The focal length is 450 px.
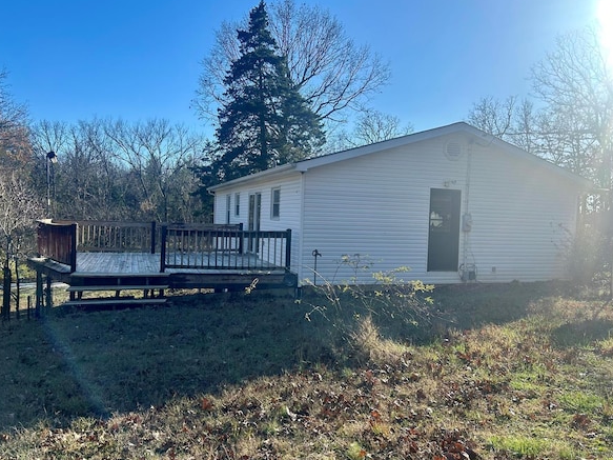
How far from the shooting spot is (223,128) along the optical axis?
23829 millimetres

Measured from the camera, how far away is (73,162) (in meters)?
32.4

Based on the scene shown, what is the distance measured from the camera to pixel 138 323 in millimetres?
7881

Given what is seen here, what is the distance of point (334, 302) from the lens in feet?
26.1

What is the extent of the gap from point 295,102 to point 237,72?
3.49 meters

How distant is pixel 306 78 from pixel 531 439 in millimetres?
25998

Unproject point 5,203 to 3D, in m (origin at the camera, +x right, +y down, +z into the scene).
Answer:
(-5.81, -0.51, 8.68)

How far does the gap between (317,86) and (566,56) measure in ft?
43.8

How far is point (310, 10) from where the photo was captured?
2669 cm

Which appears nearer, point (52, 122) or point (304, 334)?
point (304, 334)

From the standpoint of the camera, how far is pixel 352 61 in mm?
27397

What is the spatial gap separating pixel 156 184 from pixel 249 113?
11415mm

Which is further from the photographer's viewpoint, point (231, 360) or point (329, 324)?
point (329, 324)

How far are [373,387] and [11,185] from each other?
10.1m

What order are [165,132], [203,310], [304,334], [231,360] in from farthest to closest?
[165,132] > [203,310] > [304,334] > [231,360]

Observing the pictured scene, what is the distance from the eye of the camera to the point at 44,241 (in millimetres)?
10188

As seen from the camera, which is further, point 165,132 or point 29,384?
point 165,132

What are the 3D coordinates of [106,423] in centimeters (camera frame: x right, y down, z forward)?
(-179, 174, 404)

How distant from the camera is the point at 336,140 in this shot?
3010 centimetres

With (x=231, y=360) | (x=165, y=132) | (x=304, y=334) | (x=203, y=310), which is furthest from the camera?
(x=165, y=132)

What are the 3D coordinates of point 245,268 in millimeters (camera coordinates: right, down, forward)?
(-1344, 856, 9888)

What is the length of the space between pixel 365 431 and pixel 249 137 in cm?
2131

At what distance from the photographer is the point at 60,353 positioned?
6.26 m
